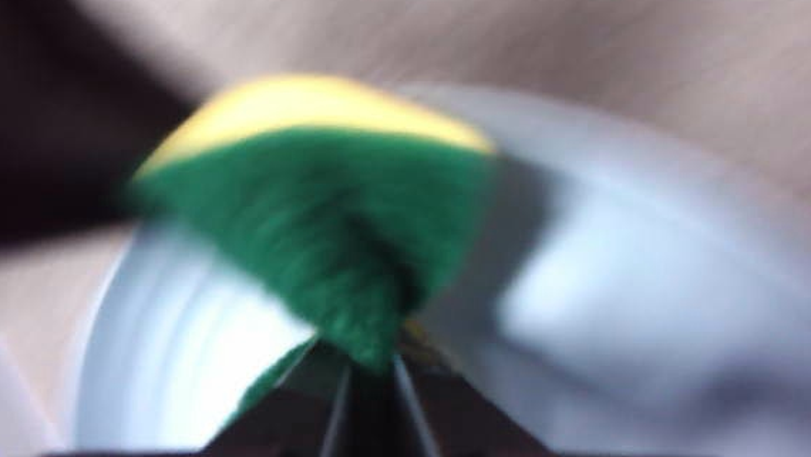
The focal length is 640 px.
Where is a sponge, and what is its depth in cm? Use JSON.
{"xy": [336, 188], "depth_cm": 13.2}
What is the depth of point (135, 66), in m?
0.163
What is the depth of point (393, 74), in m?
0.299
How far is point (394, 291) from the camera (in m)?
0.126
